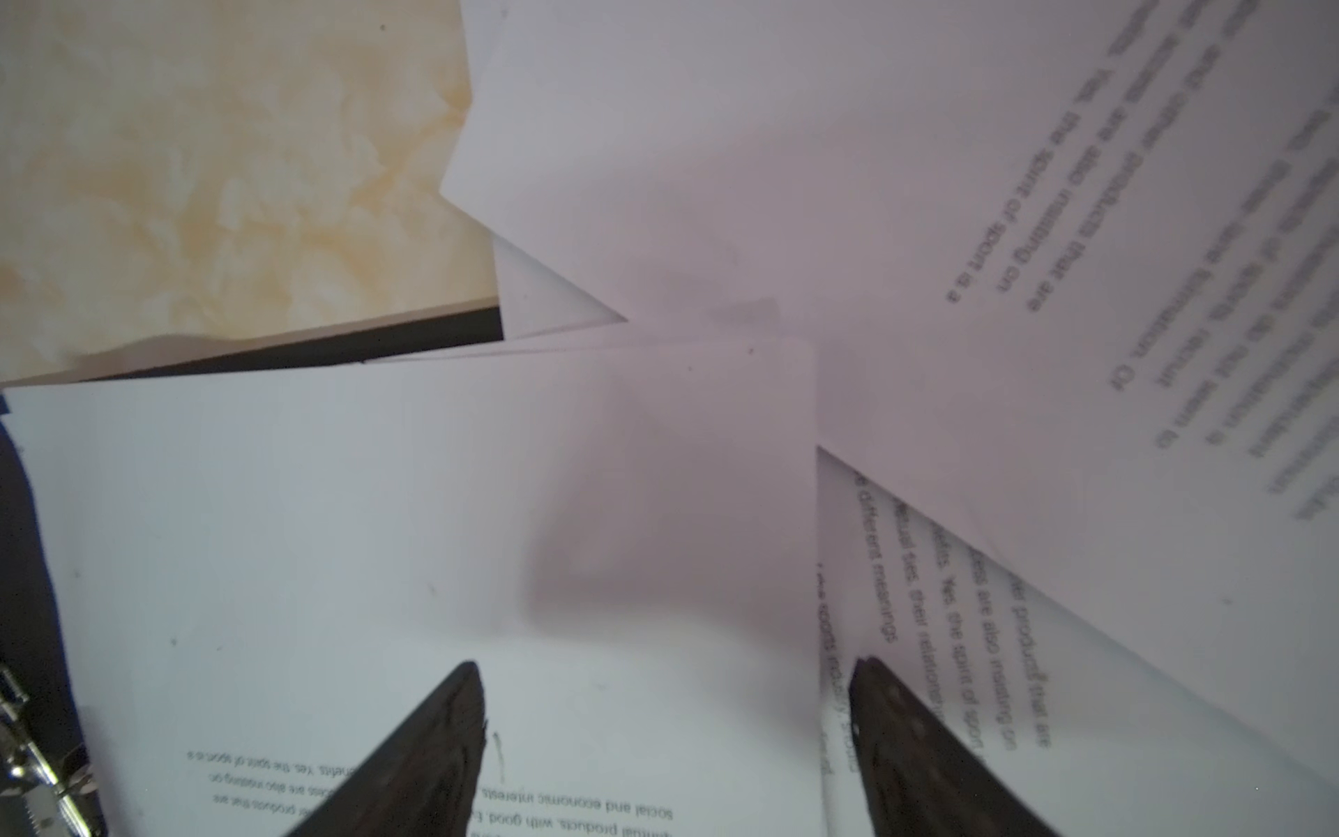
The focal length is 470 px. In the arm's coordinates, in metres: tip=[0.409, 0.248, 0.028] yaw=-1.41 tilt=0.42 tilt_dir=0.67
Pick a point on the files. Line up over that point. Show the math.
Files: at (363, 543)
Spot straight below the gripper: (670, 657)
Error right in the image ≈ -0.076 m
Error up in the image ≈ 0.021 m
Image right, in the arm's axes = (cos(yaw), sin(yaw)) = (cos(-1.41), sin(-1.41)) = (0.160, -0.987)
Image up, in the arm's axes = (-sin(yaw), cos(yaw)) = (0.987, 0.160)
Move = error right · image right + error up · image up = -0.076 · (0.160, -0.987) + 0.021 · (0.987, 0.160) = (0.009, 0.078) m
Goal = tip + move = (0.409, 0.248) + (0.009, 0.078) = (0.418, 0.326) m
Distance to move = √(0.009² + 0.078²) = 0.079 m
Lined up to begin with (within 0.02 m)? 0.079 ≥ 0.02, so no
